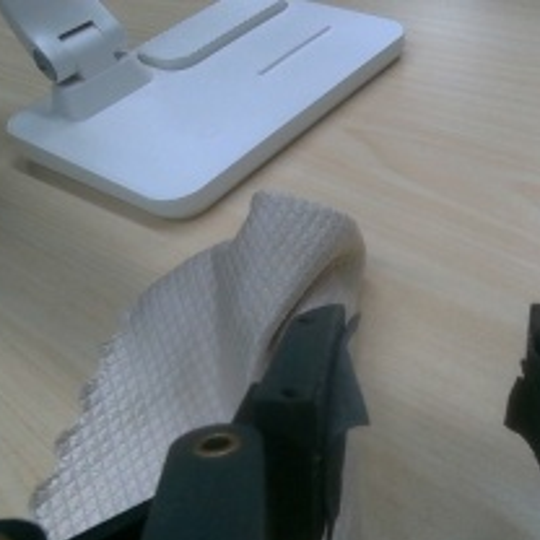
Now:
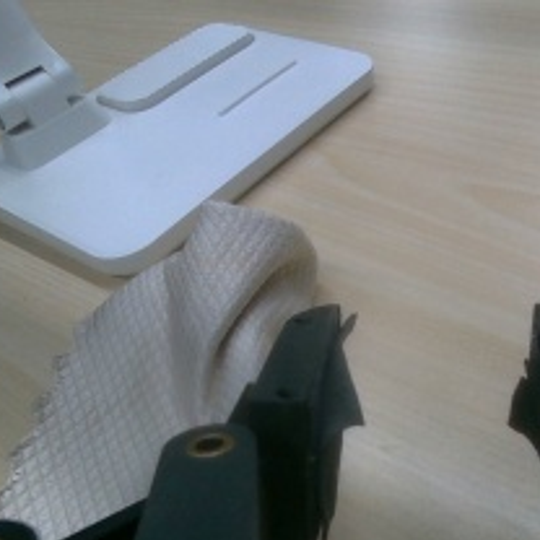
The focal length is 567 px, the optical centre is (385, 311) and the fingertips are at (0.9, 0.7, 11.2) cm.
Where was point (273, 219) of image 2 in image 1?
[328, 211]
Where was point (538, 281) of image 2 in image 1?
out of view
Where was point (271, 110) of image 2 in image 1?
[307, 77]
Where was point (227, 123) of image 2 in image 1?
[265, 82]
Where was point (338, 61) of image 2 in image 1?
[369, 27]
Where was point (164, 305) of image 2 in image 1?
[213, 294]
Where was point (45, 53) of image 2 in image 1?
[96, 9]
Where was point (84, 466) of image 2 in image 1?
[129, 456]
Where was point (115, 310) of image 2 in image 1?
[162, 297]
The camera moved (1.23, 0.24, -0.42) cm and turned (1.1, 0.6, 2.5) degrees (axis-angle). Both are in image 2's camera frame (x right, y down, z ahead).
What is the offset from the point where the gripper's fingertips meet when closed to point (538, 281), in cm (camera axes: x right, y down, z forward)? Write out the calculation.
Match in image 1: out of view, so can't triangulate
Depth ≈ 18.6 cm
Right of the camera = (x - centre x) × depth / focal length = (538 - 385) × 18.6 / 567 = 5.0 cm
Down from the camera = (y - centre y) × depth / focal length = (281 - 311) × 18.6 / 567 = -1.0 cm
Offset = (right, down, depth) - fingertips = (5.0, -1.0, 18.6) - (0.9, 0.7, 11.2) = (4.1, -1.7, 7.4) cm
If I closed now, would that point be between the fingertips? no
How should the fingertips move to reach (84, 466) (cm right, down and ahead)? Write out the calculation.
Match in image 1: (129, 456)
Lens distortion: small
Corrected for the turn = (129, 456) rotated by (-1.1, -0.6, -2.5) degrees = (127, 480)
Disparity in x = 127 - 84 = 43 px
Pixels from centre = 127 - 385 = -258 px
Depth = (focal length × move right - pixels from centre × move ahead) / disparity = (567 × 1.23 - (-258) × (-0.42)) / 43 = (697.41 - 108.36) / 43 = 589.05 / 43 = 13.7 cm
Right of the camera = (x - centre x) × depth / focal length = (84 - 385) × 13.7 / 567 = -7.3 cm
Down from the camera = (y - centre y) × depth / focal length = (466 - 311) × 13.7 / 567 = 3.7 cm
Offset = (right, down, depth) - fingertips = (-7.3, 3.7, 13.7) - (0.9, 0.7, 11.2) = (-8.2, 3.0, 2.5) cm
If I closed now, would that point be between the fingertips? no
